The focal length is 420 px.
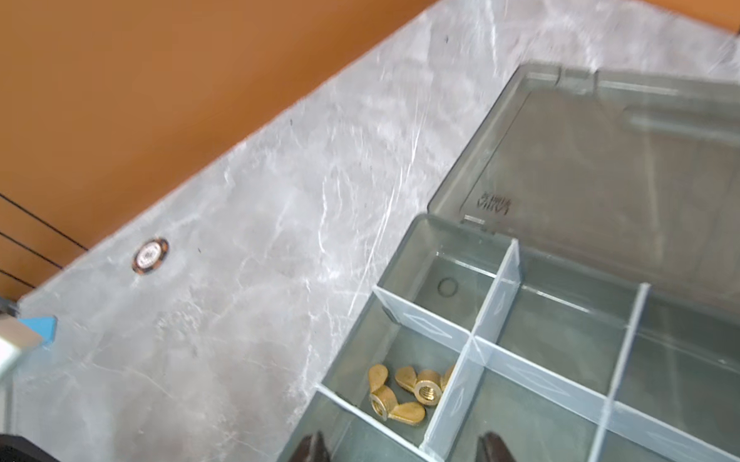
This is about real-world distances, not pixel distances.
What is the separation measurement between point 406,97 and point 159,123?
295mm

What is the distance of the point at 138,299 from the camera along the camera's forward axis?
0.430 m

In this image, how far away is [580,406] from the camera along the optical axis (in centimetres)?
22.7

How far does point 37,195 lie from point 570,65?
23.04 inches

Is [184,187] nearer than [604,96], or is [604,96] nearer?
[604,96]

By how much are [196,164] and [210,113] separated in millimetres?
68

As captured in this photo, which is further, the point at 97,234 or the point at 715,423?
the point at 97,234

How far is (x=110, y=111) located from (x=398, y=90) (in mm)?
319

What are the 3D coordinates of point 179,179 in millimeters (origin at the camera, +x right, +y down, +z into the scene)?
(-244, -64, 563)

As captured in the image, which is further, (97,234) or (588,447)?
(97,234)

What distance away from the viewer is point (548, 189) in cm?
33.1

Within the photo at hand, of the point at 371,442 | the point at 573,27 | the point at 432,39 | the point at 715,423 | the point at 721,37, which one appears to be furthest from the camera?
the point at 432,39

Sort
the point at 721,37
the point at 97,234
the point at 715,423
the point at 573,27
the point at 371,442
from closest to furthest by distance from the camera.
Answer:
the point at 715,423, the point at 371,442, the point at 721,37, the point at 573,27, the point at 97,234

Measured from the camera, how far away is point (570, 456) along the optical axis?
237mm

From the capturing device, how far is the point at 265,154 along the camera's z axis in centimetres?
48.2

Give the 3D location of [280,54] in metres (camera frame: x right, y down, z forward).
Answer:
(-0.111, -0.211, 0.535)

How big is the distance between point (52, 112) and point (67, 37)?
0.076 meters

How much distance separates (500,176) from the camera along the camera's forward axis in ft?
1.143

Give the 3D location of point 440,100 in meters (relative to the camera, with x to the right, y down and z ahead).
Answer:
(0.075, -0.128, 0.430)

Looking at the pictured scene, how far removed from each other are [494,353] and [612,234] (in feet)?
0.444

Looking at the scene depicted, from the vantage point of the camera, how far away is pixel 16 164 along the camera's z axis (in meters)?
0.469

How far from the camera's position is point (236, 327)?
14.62 inches

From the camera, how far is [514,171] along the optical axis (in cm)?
35.0
